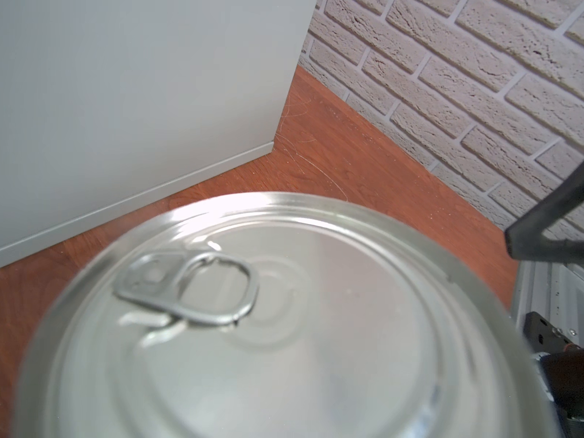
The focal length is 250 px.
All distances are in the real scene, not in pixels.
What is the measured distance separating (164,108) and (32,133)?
0.09 m

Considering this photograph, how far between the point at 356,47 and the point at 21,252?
0.67 metres

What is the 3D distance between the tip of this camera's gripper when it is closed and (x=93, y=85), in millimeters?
205

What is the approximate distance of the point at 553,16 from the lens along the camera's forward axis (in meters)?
0.40

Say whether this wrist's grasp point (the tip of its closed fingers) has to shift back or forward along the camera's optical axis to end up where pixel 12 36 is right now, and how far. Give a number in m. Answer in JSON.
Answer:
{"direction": "forward", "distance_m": 0.032}

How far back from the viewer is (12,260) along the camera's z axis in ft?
0.65

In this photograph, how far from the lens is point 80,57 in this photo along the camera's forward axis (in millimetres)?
150

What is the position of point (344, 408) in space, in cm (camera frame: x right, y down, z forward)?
(2.7, 9.3, 12.8)

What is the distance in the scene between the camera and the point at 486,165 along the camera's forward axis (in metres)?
0.53

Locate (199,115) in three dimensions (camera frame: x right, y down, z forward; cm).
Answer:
(-9.5, -9.8, 25.0)

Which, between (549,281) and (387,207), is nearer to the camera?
(387,207)

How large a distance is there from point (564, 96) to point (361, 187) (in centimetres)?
34.2

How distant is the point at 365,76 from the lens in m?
0.60

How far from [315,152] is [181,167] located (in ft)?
0.80

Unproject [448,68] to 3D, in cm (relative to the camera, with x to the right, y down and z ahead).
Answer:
(29.9, -26.8, 50.2)

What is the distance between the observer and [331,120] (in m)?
0.53

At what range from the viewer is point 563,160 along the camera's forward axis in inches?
18.20

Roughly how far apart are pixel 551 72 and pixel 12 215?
2.322 feet

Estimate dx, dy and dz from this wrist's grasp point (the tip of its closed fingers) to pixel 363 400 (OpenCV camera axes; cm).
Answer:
(2.7, -0.6, -2.2)

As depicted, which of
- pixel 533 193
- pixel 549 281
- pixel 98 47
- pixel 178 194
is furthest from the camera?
pixel 533 193

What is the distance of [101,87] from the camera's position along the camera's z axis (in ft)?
0.56

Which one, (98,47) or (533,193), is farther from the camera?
(533,193)

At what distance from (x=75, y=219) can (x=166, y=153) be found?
10.2 centimetres

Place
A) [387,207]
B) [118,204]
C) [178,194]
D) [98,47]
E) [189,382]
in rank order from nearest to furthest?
[189,382]
[98,47]
[118,204]
[178,194]
[387,207]

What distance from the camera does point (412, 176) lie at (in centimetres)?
51.1

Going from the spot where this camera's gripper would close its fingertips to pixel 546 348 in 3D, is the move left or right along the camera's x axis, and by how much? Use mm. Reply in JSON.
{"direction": "right", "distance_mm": 352}
